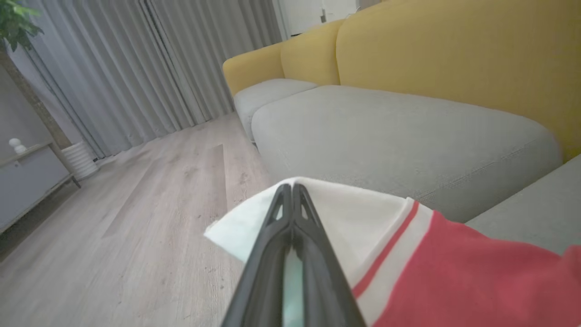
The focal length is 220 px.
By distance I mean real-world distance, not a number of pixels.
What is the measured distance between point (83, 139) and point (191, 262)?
310.8cm

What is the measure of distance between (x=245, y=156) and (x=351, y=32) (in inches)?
39.67

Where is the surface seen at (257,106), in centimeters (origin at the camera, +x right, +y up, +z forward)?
(-20.9, 42.7, 141.0)

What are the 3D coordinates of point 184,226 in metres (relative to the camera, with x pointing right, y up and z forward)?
(-0.508, -0.260, 1.067)

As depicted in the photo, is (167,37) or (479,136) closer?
(479,136)

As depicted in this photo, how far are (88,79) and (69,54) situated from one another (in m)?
0.317

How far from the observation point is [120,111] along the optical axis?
112.10 inches

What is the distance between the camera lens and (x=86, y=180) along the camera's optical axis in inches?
88.09

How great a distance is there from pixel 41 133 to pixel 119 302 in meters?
2.438

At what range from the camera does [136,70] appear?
107.14 inches

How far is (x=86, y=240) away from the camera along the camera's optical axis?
1.205m

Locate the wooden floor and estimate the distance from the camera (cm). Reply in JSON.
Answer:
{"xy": [159, 190], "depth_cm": 152.7}

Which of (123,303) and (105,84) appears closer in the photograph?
(123,303)

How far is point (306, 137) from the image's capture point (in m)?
0.660

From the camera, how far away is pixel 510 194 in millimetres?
392

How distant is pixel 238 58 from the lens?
2292 millimetres

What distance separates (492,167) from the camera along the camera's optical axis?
39.3cm

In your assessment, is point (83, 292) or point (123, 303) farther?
point (83, 292)
